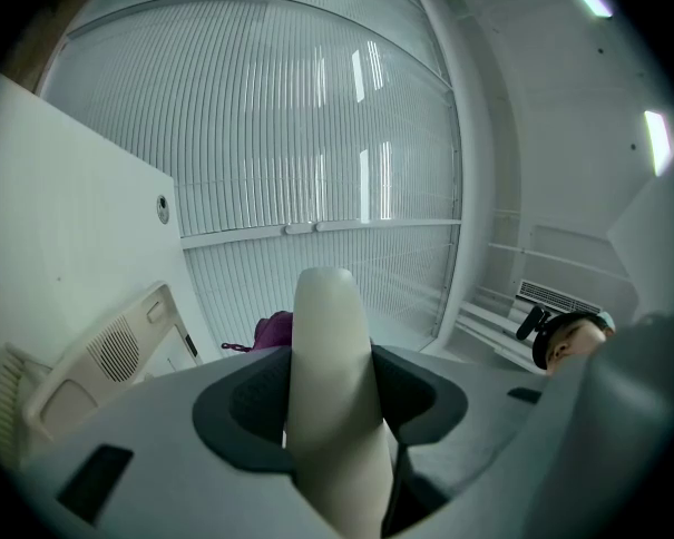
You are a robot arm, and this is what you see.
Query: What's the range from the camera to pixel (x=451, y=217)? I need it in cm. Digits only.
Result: 110.0
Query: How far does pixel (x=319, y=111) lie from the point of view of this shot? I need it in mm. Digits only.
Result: 460
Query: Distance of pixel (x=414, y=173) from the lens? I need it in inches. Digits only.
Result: 30.5
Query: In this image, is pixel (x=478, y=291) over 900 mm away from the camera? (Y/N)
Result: Y
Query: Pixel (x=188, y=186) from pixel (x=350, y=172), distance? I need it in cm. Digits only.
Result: 54.5
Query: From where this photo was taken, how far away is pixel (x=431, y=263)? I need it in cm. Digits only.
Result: 107.5
